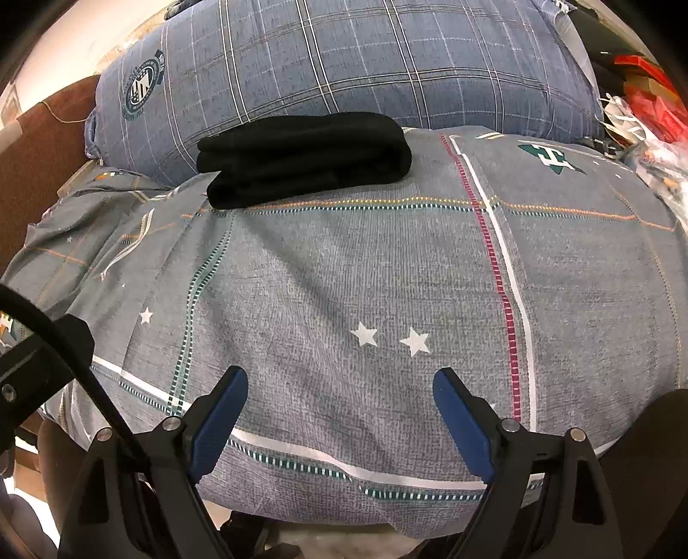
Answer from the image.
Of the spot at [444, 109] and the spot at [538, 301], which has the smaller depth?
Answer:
the spot at [538, 301]
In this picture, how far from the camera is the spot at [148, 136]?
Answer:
about 15.3 inches
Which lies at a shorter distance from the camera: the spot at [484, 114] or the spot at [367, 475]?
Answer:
the spot at [367, 475]
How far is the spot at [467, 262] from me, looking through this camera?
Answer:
about 6.5 inches
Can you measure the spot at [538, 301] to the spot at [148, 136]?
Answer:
about 27.8 inches
